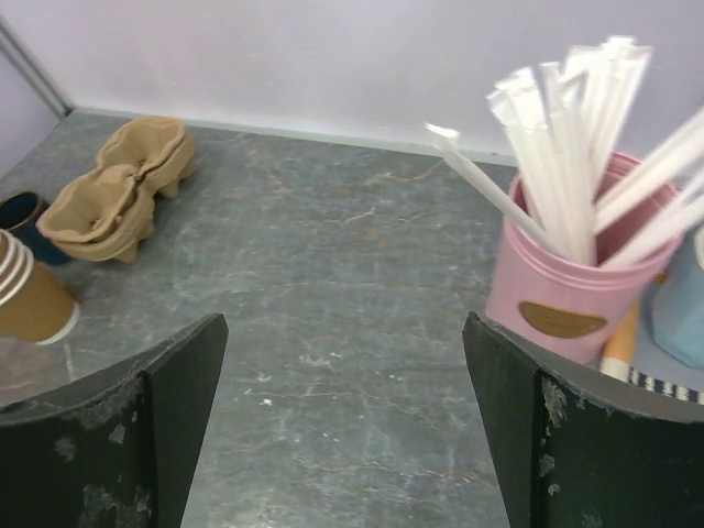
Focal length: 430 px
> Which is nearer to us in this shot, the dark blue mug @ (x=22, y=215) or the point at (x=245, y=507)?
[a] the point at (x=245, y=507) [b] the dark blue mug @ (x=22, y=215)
a
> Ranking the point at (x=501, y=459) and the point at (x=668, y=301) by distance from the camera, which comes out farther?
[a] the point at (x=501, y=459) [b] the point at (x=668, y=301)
b
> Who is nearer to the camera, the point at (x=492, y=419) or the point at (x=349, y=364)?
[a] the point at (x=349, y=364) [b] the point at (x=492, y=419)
b
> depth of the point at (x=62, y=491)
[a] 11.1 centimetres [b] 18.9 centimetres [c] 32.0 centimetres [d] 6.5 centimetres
d
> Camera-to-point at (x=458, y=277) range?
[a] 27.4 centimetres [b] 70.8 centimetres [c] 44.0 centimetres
c
